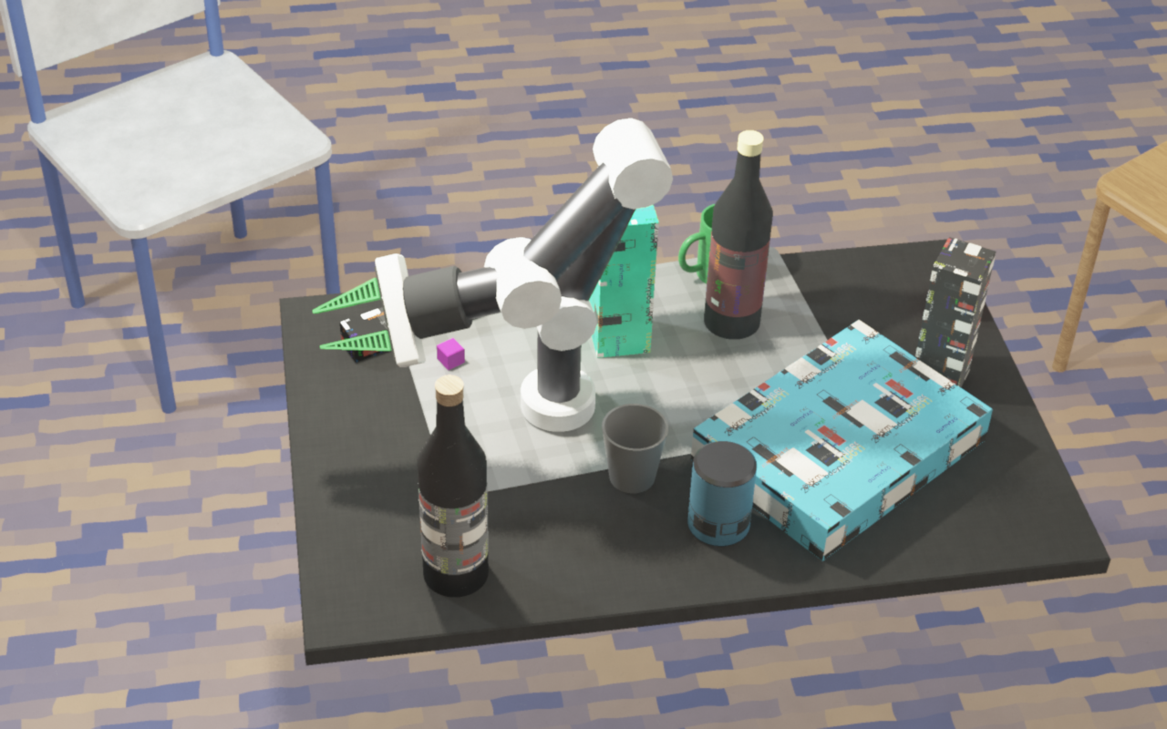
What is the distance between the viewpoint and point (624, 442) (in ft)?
7.495

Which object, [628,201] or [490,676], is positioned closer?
[628,201]

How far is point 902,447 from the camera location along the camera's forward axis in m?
2.257

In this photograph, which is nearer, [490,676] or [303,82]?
[490,676]

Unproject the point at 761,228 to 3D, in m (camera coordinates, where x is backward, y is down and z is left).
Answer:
(-2.353, -0.172, -0.225)

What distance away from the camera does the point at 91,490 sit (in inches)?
135.42

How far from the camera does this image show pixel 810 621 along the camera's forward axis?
3.255 m

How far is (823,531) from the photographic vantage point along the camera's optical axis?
7.103 ft

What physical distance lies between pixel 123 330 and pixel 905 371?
1.938 meters

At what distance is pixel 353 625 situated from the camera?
2.109m

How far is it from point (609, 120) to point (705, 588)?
2.318 m

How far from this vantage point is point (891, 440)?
2.265 metres

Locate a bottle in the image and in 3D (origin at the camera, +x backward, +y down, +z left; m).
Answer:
(453, 498), at (-2.030, 0.146, 0.141)

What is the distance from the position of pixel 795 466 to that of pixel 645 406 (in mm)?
193

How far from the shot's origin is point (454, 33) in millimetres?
4578

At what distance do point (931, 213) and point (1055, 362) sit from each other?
526 millimetres

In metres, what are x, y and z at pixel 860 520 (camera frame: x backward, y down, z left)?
(-2.208, 0.185, -0.327)

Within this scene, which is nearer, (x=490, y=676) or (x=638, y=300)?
(x=638, y=300)
